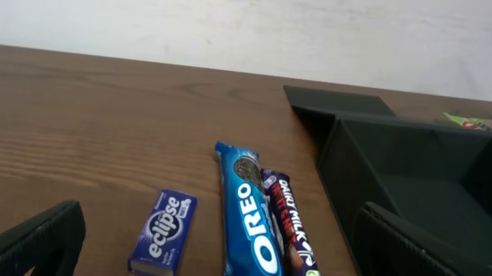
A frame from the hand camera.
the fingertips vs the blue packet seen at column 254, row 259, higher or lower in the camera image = higher
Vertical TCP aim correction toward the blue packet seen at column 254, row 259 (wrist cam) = down
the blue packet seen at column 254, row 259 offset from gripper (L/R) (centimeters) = 2.9 right
